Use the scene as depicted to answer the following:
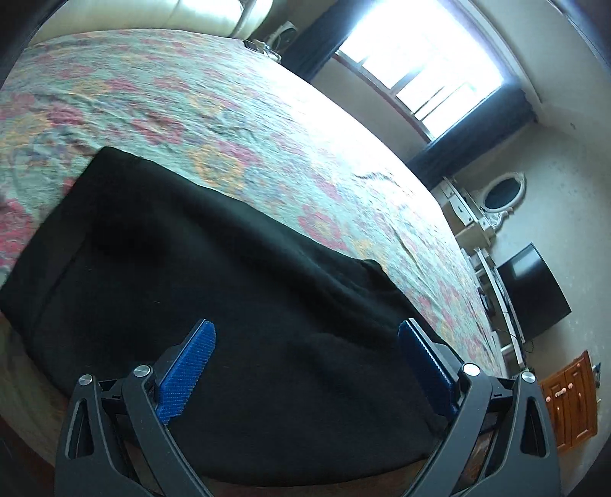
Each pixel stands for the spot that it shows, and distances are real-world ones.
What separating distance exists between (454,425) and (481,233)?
268.2 centimetres

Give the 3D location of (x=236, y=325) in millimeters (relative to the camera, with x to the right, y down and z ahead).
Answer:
(-44, 44, 140)

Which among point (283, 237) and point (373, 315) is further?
point (373, 315)

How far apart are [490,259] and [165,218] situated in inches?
101.62

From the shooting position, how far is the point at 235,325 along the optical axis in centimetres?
14.0

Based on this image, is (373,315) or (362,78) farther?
(362,78)

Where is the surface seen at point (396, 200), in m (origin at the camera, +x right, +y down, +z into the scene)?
(0.276, -0.170, 0.666)

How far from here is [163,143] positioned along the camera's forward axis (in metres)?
0.20

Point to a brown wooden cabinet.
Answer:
(573, 405)

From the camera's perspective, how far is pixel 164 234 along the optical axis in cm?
12.9

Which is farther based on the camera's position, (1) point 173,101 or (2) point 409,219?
(2) point 409,219

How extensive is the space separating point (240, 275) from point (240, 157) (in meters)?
0.19

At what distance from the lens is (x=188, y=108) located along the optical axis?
0.863 feet

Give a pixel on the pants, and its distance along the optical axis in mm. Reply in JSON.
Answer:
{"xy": [214, 244], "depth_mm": 151}

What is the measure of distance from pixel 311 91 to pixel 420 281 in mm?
1056

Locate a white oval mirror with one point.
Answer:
(501, 195)

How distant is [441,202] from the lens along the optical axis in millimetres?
2546

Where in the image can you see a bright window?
(420,64)

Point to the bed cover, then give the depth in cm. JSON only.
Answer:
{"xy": [237, 114], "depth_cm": 34.1}

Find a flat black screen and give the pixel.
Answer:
[535,290]

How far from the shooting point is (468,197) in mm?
2420

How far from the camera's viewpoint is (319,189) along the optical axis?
1.181 feet

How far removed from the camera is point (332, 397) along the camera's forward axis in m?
0.16
